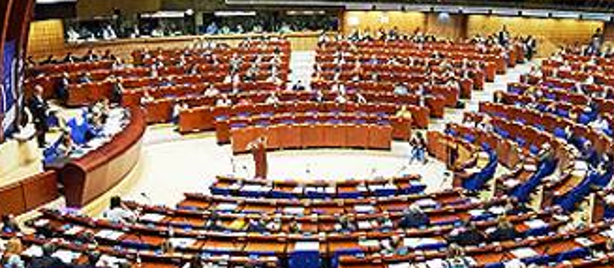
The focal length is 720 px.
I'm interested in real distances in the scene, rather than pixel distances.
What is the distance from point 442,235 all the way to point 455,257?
77.1 inches

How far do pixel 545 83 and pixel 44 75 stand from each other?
22.7 metres

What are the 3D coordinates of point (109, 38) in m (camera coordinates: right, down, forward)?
(-10.88, -5.33, 41.53)

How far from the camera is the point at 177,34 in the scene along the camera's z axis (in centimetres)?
4397

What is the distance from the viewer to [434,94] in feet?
103

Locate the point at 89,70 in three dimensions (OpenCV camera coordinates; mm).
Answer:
(-10063, -2964, 34816)

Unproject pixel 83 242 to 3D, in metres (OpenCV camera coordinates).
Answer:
(-4.74, 2.34, 15.92)

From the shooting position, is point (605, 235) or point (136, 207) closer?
point (605, 235)

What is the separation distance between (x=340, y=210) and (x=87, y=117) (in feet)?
38.8

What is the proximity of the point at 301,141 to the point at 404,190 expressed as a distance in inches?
297

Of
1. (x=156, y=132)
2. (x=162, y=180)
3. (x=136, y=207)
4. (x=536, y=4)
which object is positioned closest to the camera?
(x=136, y=207)

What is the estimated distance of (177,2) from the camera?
4414 centimetres

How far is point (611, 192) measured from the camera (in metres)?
18.4

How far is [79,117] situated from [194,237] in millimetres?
14228

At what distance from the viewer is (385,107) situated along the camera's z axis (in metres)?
29.1

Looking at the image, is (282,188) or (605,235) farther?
(282,188)

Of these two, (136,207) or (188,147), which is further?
(188,147)

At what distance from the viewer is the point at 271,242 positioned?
52.0 ft

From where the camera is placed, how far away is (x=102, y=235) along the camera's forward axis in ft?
53.6

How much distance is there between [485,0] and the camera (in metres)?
46.7

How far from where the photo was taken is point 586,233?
603 inches

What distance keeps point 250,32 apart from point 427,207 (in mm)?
29968

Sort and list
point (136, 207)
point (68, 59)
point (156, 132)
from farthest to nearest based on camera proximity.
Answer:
point (68, 59)
point (156, 132)
point (136, 207)
